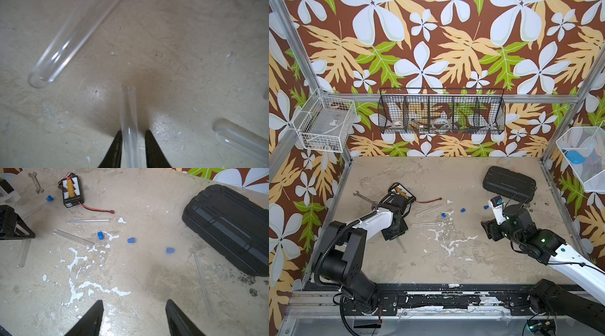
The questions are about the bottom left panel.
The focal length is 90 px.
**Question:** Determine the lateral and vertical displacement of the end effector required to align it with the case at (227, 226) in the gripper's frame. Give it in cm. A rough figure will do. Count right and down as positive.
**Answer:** +22, -4

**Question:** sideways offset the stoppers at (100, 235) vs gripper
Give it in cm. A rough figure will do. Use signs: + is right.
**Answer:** -11

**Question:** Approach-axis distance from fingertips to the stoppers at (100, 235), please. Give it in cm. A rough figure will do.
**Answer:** 22

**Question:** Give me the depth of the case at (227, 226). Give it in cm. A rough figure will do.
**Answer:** 23

